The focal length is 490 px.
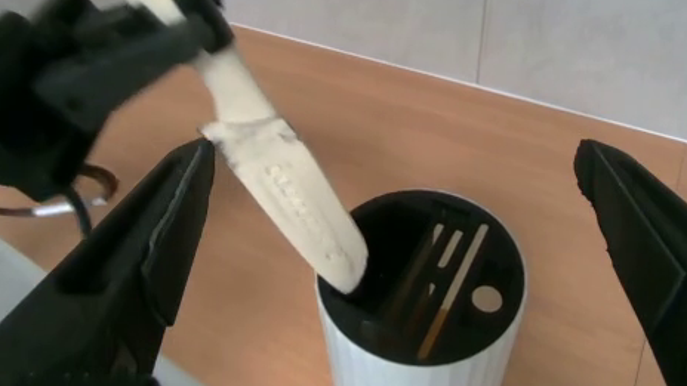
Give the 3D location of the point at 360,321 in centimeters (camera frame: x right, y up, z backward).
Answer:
(1.1, -8.3, -31.8)

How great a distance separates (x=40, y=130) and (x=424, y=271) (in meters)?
0.233

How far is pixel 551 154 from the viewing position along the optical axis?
0.702 m

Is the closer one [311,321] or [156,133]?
[311,321]

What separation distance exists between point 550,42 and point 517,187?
21.5 cm

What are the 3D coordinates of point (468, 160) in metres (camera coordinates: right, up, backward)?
(0.187, 0.049, -0.714)

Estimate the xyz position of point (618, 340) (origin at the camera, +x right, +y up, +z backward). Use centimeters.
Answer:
(28.4, -15.3, -49.6)

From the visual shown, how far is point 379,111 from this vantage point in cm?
81.5

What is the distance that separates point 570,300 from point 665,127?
31.9cm

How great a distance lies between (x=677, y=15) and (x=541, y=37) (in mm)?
168

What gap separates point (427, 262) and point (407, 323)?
4.2 cm

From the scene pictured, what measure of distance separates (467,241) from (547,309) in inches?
10.30

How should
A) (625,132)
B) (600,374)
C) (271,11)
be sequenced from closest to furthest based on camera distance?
(600,374), (625,132), (271,11)

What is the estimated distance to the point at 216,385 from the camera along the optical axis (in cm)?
51.3

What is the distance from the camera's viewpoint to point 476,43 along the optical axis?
0.740 m

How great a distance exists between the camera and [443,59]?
79.7 centimetres

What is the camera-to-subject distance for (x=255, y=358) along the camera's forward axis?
0.528 m

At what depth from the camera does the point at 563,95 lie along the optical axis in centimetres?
71.4

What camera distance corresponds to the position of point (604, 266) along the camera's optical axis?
0.556 m

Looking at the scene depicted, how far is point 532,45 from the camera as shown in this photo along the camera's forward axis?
2.258 feet

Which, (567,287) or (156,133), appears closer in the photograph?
(567,287)

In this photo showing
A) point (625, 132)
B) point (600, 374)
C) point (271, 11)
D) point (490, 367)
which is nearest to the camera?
point (490, 367)
